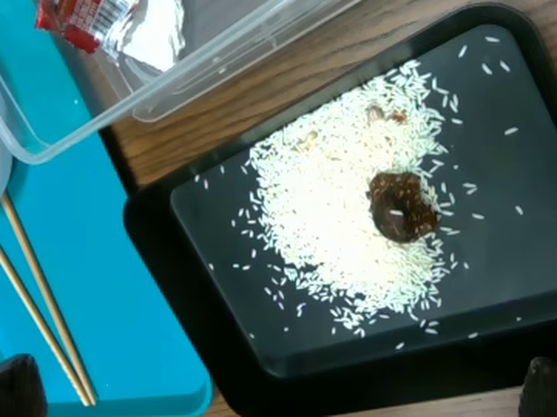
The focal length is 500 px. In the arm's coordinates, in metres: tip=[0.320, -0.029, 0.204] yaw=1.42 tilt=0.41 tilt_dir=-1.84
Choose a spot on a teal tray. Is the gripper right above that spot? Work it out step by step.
Teal tray: at (151, 380)
Where the gripper would land: (433, 134)
Gap right in the picture ≈ -0.218 m
Gap up in the picture ≈ -0.250 m
Picture right, in the arm's axes = (cos(yaw), sin(yaw)) = (cos(1.42), sin(1.42)) = (0.150, 0.989)
Picture up, in the arm's axes = (-sin(yaw), cos(yaw)) = (-0.989, 0.150)
Move = gap right * picture right + gap up * picture up = -0.218 * (0.150, 0.989) + (-0.250) * (-0.989, 0.150) = (0.215, -0.253) m
Goal = tip + move = (0.320, -0.029) + (0.215, -0.253) = (0.535, -0.282) m
Length of the move = sqrt(0.215^2 + (-0.253)^2) = 0.332 m
Lined up (within 0.02 m)? 0.332 >= 0.02, so no
